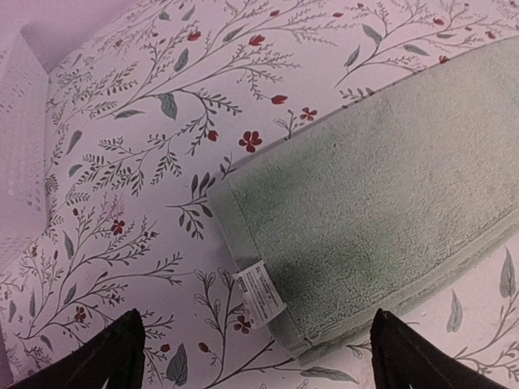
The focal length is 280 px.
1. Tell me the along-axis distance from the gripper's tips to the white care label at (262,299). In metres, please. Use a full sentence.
The fingertips would draw level with the white care label at (262,299) after a forward move of 0.036 m.
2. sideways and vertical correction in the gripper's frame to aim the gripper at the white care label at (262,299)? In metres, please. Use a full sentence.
To center the white care label at (262,299) on the tool axis, the gripper moves 0.002 m right and 0.023 m down.
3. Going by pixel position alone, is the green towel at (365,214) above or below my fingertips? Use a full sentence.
The green towel at (365,214) appears above the fingertips in the picture.
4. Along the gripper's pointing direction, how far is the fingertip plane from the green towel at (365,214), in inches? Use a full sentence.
The axial distance from the jaws to the green towel at (365,214) is 3.0 in.
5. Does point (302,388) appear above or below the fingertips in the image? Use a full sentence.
Point (302,388) appears below the fingertips in the image.
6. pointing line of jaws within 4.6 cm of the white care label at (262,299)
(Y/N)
Y
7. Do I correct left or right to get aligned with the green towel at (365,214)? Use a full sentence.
To bring the tool in line with the green towel at (365,214), nudge it right.
